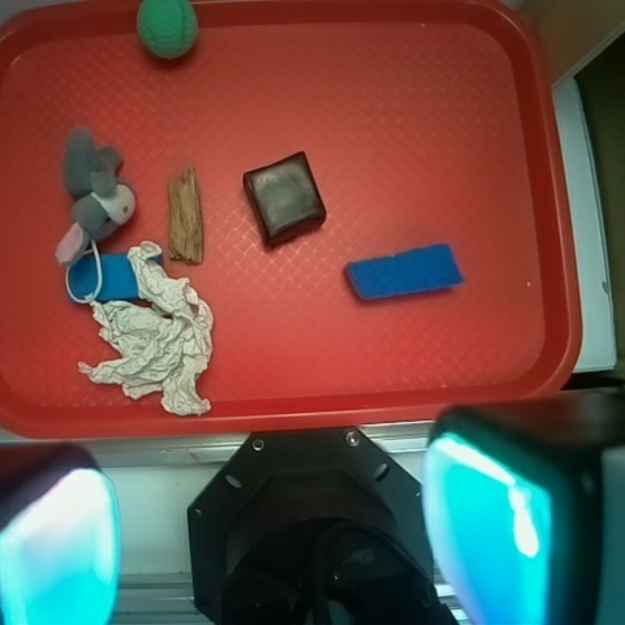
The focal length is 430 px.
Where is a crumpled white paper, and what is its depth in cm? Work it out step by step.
Location: (154, 336)
Opposite edges: (93, 315), (209, 337)
Size in the image = √((209 - 93)² + (337 - 315)²) = 118 px
Actual size ≈ 8.0 cm
Depth = focal length × actual size / size in the image = 430 × 8.0 / 118 = 29.2 cm
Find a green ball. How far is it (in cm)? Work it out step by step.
Location: (167, 25)
Opposite edges: (138, 29), (197, 29)
Size in the image = 197 - 138 = 59 px
Actual size ≈ 4.0 cm
Depth = focal length × actual size / size in the image = 430 × 4.0 / 59 = 29.2 cm
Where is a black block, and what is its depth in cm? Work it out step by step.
Location: (283, 199)
Opposite edges: (272, 164), (298, 234)
Size in the image = √((298 - 272)² + (234 - 164)²) = 75 px
Actual size ≈ 4.9 cm
Depth = focal length × actual size / size in the image = 430 × 4.9 / 75 = 28.1 cm
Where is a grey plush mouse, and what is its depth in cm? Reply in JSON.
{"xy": [95, 190], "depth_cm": 27.6}
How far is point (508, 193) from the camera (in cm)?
30.5
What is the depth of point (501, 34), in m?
0.31
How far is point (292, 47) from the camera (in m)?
0.31
